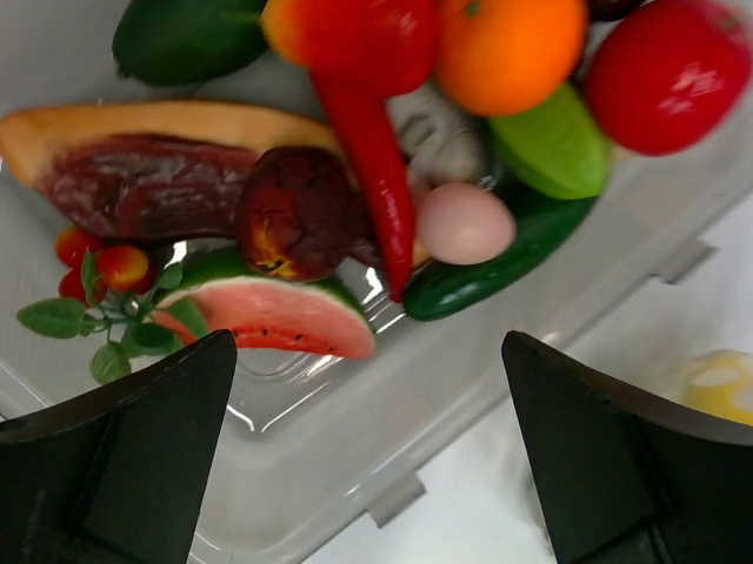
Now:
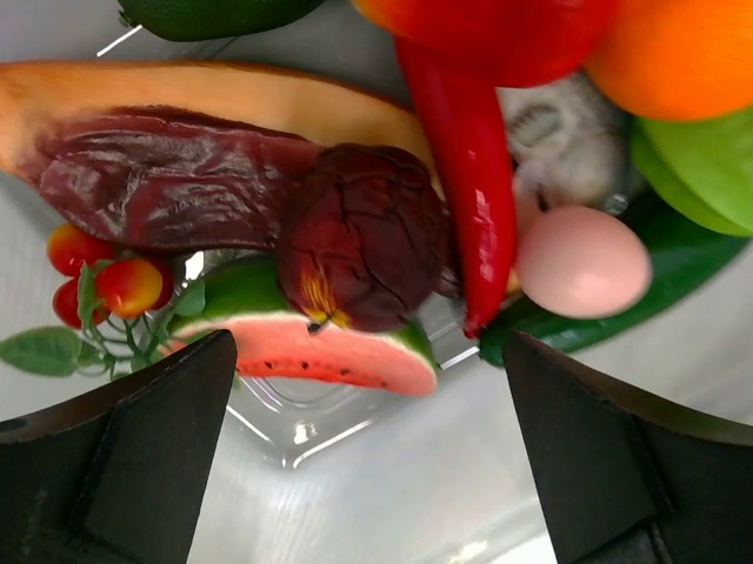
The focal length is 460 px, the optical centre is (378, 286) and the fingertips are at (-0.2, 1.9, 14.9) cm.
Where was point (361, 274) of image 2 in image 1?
[294, 224]
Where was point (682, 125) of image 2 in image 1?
[512, 118]
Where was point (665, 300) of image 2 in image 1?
[537, 255]
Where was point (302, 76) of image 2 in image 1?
[249, 107]
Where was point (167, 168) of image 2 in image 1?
[151, 177]
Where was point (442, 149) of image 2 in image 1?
[351, 149]
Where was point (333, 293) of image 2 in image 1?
[276, 240]
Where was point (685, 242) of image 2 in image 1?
[544, 211]
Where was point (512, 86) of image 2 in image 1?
[385, 96]
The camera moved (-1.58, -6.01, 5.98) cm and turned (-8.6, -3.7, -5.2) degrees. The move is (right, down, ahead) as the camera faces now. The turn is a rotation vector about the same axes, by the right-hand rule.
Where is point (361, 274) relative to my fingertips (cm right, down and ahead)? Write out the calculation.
Same point in image 1: (294, 224)
Lens distortion: small
Corrected for the turn = (294, 224) rotated by (8.6, 3.7, 5.2) degrees = (331, 146)
Disparity in y = 146 - 274 = -128 px
Pixels from centre = 146 - 286 = -140 px
Depth = (focal length · move down - pixels from centre · move ahead) / disparity = (460 · (-6.01) - (-140) · 5.98) / (-128) = (-2764.6 - (-837.2)) / (-128) = -1927.4 / (-128) = 15.1 cm
Right of the camera = (x - centre x) · depth / focal length = (361 - 378) · 15.1 / 460 = -0.6 cm
Down from the camera = (y - centre y) · depth / focal length = (274 - 286) · 15.1 / 460 = -0.4 cm
From the fingertips = (right, down, depth) - fingertips = (-0.6, -0.4, 15.1) - (-0.2, 1.9, 14.9) = (-0.4, -2.3, 0.2) cm
Between the fingers? no
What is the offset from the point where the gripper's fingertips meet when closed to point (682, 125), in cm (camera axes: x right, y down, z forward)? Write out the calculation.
Same point in image 1: (512, 118)
Lens distortion: small
Corrected for the turn = (512, 118) rotated by (8.6, 3.7, 5.2) degrees = (575, 45)
Disparity in x = 575 - 682 = -107 px
Pixels from centre = 575 - 378 = 197 px
Depth = (focal length · move right - pixels from centre · move ahead) / disparity = (460 · (-1.58) - 197 · 5.98) / (-107) = (-726.8 - 1178.06) / (-107) = -1904.86 / (-107) = 17.8 cm
Right of the camera ≈ 11.9 cm
Down from the camera ≈ -6.4 cm
From the fingertips = (right, down, depth) - fingertips = (11.9, -6.4, 17.8) - (-0.2, 1.9, 14.9) = (12.1, -8.3, 2.9) cm
Between the fingers? no
